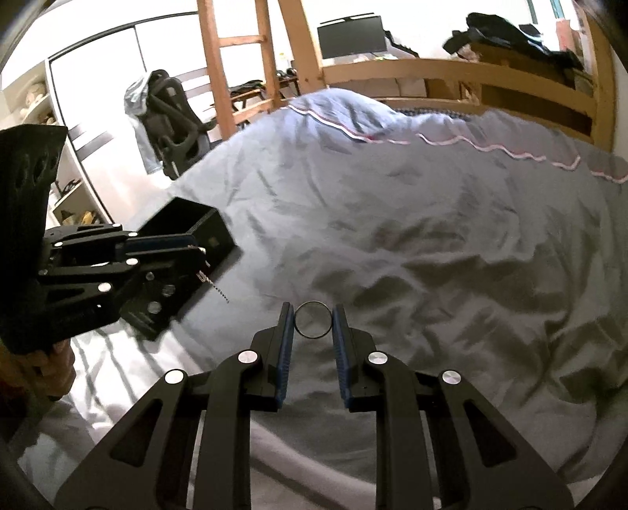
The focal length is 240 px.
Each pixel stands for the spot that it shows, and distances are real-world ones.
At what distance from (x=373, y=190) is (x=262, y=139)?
289 mm

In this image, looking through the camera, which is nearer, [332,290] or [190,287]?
[332,290]

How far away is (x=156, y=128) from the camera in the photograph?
1.12m

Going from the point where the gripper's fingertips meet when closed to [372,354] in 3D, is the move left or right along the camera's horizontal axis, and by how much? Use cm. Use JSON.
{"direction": "right", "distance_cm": 2.0}

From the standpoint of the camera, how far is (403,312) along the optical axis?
0.19 m

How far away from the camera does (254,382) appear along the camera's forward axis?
0.07 metres

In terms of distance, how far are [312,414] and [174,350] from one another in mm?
156

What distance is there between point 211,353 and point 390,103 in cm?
86.4

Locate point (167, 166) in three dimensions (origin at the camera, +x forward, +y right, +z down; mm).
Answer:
(1340, -991, -598)

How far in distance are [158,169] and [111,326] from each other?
143.3 centimetres

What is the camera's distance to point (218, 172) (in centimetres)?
44.2

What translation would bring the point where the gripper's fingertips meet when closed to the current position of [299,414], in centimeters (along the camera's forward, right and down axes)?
(2.7, -1.2, 8.4)

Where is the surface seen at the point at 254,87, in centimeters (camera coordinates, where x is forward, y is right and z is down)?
(162.7, -49.7, -139.3)

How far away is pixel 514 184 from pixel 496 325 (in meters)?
0.25

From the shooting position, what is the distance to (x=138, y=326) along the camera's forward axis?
0.724ft

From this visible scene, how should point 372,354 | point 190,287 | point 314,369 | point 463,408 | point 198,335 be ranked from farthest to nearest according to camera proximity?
point 190,287 → point 198,335 → point 314,369 → point 372,354 → point 463,408

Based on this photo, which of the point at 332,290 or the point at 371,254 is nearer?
the point at 332,290

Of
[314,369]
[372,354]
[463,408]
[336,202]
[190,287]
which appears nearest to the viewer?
[463,408]

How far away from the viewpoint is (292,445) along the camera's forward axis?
0.451 feet

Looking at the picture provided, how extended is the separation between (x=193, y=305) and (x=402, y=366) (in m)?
0.25

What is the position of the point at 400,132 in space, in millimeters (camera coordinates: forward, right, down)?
(464, 189, -272)

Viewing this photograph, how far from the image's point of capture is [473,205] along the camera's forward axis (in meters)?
0.25

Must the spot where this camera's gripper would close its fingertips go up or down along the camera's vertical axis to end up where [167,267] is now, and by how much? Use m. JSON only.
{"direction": "up", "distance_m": 0.029}

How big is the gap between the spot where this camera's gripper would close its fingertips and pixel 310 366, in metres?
0.08

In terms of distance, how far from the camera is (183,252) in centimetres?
13.6

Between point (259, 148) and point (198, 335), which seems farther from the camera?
point (259, 148)

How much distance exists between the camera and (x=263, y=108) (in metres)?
0.80
